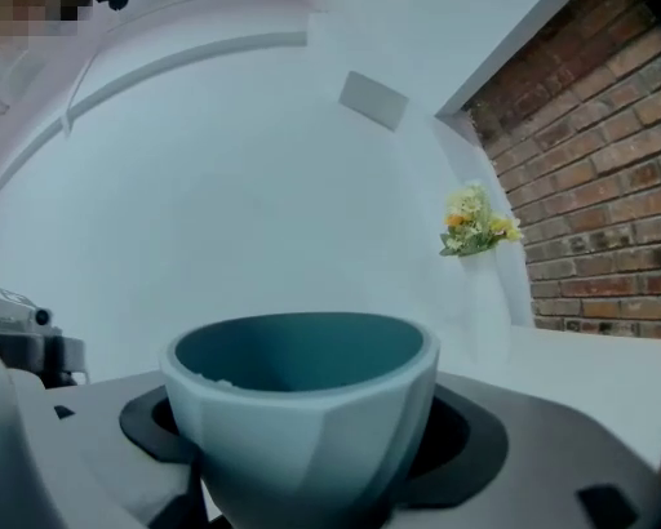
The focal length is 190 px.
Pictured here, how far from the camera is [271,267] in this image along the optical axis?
48.9 centimetres

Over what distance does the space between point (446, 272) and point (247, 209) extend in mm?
645

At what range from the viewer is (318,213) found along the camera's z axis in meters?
0.538

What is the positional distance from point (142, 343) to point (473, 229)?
80.3 cm

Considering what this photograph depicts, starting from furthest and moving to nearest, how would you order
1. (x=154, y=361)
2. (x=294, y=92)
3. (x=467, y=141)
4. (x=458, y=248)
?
1. (x=294, y=92)
2. (x=467, y=141)
3. (x=154, y=361)
4. (x=458, y=248)

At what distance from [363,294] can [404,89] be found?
2.202 feet

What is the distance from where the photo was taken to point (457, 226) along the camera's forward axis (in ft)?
1.059

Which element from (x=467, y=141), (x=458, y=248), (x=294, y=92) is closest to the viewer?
(x=458, y=248)

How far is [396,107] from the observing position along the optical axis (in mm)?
541

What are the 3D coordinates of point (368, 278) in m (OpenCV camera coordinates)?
(0.108, 0.038, 0.551)

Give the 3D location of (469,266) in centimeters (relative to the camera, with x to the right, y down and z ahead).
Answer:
(26.4, 0.4, 33.7)

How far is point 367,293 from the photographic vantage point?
1.786ft

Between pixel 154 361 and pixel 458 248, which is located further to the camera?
pixel 154 361

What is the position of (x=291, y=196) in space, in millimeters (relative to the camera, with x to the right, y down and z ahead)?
(-109, -193, 525)

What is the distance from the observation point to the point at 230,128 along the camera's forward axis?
1.657ft

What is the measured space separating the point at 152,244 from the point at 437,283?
869mm

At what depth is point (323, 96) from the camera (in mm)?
601

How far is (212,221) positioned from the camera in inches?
18.26

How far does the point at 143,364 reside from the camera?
36.1 cm

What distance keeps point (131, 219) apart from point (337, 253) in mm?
633

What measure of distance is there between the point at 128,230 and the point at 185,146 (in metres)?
0.321

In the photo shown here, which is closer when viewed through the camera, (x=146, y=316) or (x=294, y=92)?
(x=146, y=316)

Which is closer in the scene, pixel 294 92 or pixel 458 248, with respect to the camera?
pixel 458 248
